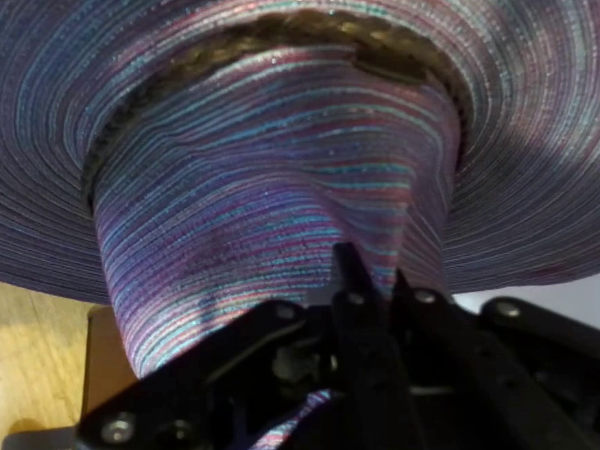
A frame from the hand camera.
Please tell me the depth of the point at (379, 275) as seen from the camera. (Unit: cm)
14.6 cm.
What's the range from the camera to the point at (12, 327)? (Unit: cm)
153.2 cm.
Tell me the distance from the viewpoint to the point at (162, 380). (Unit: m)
0.096 m.
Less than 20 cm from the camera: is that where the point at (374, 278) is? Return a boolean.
True
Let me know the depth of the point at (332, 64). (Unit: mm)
164 mm.
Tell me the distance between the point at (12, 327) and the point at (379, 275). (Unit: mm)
1696 mm.
